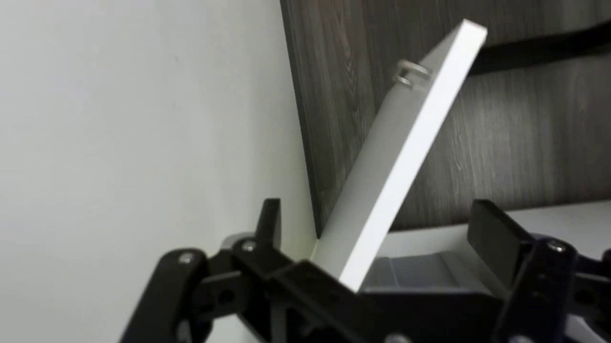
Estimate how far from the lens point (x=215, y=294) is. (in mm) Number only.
112

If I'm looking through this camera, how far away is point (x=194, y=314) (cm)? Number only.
9.0

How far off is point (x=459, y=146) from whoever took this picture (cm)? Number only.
110.1

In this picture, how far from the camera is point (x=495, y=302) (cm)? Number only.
9.1

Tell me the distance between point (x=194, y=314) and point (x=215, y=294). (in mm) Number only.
23

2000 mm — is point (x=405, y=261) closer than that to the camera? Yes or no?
yes

